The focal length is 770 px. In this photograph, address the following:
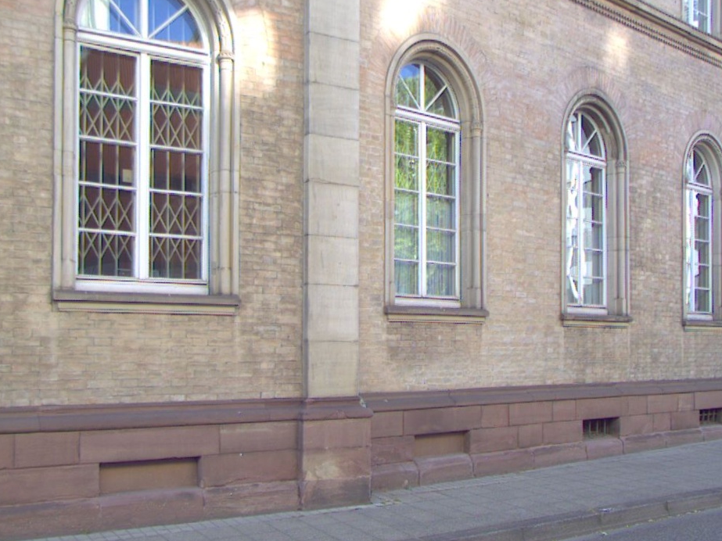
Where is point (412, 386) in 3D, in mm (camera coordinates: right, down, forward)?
(540, 1175, 8100)

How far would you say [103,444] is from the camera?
5842mm

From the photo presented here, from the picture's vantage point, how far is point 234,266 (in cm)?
663

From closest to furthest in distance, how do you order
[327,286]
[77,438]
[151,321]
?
[77,438], [151,321], [327,286]

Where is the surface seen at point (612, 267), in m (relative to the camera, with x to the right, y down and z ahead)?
(3.43, -0.03, 10.85)

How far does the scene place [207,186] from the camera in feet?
21.8

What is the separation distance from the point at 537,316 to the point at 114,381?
5.49 m

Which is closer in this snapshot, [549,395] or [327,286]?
[327,286]

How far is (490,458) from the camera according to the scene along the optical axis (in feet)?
28.5

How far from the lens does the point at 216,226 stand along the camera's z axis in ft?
21.7

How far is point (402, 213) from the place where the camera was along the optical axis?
28.4ft

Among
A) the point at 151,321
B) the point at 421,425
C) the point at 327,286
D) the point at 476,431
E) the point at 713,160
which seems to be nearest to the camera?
the point at 151,321

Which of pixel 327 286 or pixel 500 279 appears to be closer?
pixel 327 286

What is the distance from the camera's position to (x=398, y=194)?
28.4 ft

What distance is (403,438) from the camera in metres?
7.87

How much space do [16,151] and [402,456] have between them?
4.58m

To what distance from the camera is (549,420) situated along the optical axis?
31.1 ft

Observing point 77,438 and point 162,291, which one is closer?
point 77,438

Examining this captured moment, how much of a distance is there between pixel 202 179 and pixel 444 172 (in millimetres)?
3393

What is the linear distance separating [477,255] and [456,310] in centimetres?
71

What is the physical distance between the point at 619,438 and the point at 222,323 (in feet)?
20.5

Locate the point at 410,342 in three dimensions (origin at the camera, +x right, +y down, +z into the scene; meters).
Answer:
(0.51, 0.73, 8.12)

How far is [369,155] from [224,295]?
2297mm
